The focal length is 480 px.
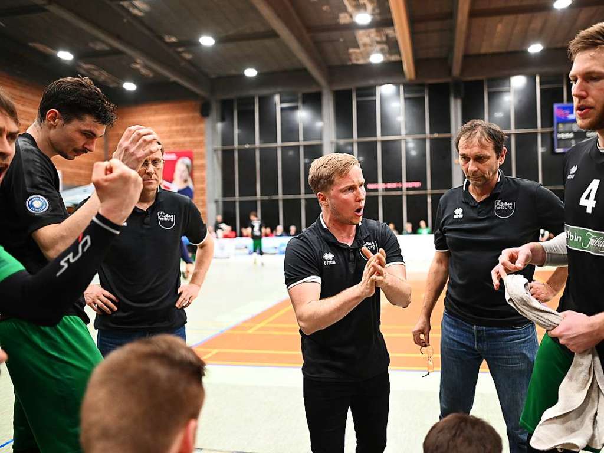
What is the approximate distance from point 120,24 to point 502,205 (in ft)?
56.4

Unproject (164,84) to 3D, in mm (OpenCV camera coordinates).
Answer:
(-7187, -7402, 24922)

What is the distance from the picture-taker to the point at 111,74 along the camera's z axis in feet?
72.8

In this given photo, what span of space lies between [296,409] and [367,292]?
2.53 metres

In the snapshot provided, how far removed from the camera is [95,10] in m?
15.4

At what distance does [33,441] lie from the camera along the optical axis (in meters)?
2.68

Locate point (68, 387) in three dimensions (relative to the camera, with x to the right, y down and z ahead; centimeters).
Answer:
(-103, 71, 212)

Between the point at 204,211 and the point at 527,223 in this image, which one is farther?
the point at 204,211

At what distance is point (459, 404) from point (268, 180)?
21.9 m

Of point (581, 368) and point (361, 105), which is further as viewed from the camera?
point (361, 105)

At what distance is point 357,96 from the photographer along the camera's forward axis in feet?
76.3

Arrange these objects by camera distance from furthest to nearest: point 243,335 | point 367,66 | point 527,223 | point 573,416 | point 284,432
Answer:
point 367,66, point 243,335, point 284,432, point 527,223, point 573,416

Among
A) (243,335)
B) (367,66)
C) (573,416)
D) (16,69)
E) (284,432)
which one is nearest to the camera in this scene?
(573,416)

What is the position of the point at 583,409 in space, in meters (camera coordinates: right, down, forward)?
(1.17, 0.76, 1.99)

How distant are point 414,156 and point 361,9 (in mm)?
8286

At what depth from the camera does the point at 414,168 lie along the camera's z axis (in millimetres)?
22797

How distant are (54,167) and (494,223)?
97.8 inches

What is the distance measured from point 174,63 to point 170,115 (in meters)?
4.69

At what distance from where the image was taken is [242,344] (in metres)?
6.62

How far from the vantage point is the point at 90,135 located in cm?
239

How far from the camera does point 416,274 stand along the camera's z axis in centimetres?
1374

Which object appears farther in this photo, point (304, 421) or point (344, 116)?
point (344, 116)

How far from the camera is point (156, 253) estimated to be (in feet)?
10.2
